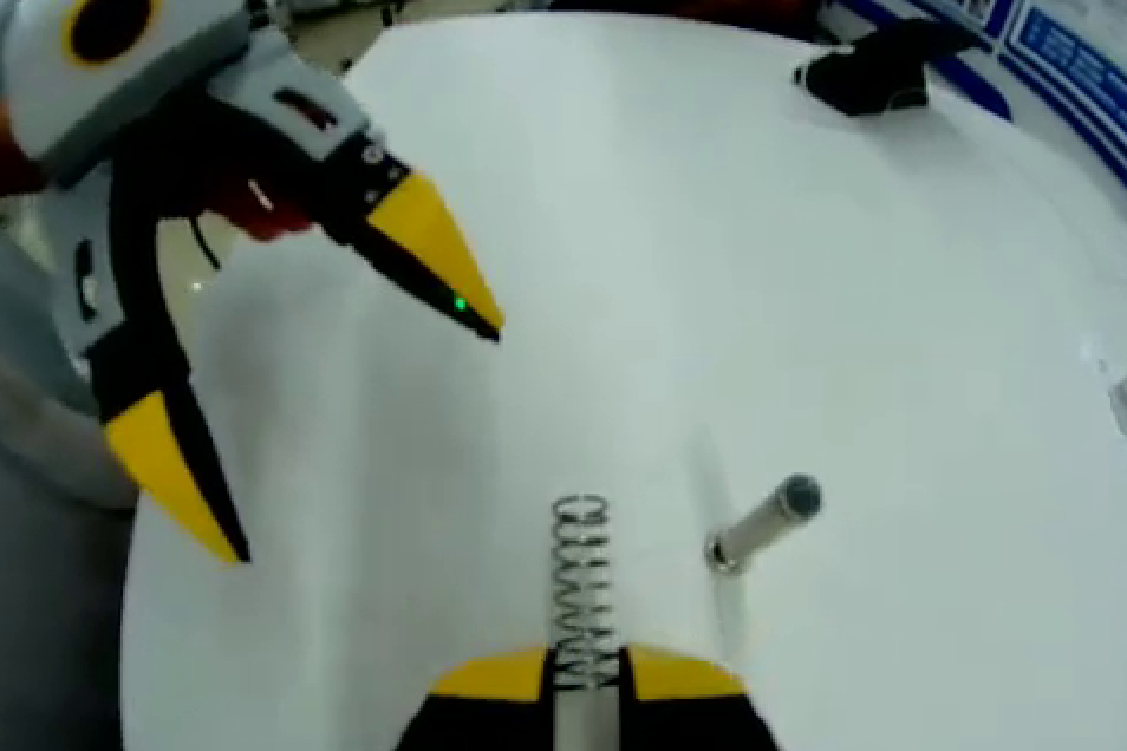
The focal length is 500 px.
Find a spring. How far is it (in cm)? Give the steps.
Location: (577, 582)
Edge pixels: (551, 592), (613, 592)
Size in the image = 613 - 551 = 62 px
True size ≈ 1.9 cm
Distance from the camera = focal length * true size / size in the image = 500 * 1.9 / 62 = 15.3 cm
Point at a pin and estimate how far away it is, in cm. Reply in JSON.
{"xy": [764, 520], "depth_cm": 11.5}
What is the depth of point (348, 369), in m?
0.18
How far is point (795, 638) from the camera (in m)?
0.14
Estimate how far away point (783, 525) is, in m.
0.11
